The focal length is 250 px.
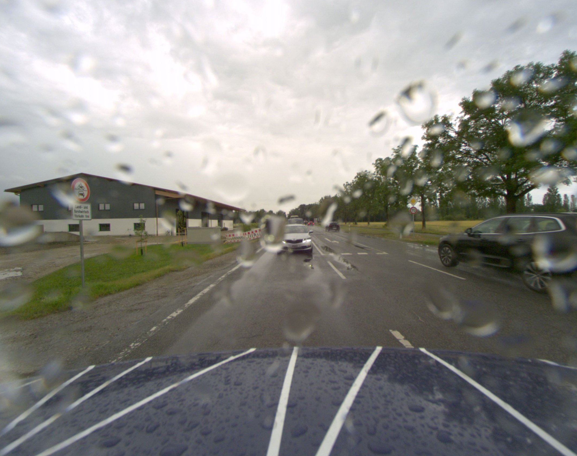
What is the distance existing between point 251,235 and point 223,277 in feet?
81.8

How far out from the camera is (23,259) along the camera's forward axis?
17.3m

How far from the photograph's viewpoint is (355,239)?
2012 cm

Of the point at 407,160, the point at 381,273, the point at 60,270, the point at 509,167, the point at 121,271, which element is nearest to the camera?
the point at 381,273

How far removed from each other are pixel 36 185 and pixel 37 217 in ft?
17.2

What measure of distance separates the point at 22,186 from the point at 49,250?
3122cm

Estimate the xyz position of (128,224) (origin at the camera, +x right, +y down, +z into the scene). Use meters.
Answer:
(-26.65, -0.63, 42.29)

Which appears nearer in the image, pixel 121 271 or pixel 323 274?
pixel 323 274

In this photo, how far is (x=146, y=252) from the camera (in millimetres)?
18669

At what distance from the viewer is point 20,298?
299 inches

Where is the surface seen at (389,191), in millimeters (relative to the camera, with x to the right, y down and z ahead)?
(14358, -5056, 33823)

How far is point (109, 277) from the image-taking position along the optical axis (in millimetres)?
10400

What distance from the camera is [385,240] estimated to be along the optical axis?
1947 cm

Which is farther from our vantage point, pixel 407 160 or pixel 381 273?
pixel 407 160

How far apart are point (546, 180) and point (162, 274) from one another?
30.7m

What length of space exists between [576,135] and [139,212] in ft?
165

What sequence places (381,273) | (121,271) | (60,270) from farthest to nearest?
(60,270), (121,271), (381,273)

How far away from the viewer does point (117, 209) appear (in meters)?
42.3

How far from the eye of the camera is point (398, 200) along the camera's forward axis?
3695cm

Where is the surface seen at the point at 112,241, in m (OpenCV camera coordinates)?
(-19.39, 1.52, 28.04)

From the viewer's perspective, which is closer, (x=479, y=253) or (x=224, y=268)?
(x=479, y=253)

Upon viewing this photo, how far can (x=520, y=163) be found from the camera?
1419 centimetres

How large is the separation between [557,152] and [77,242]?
40.3m
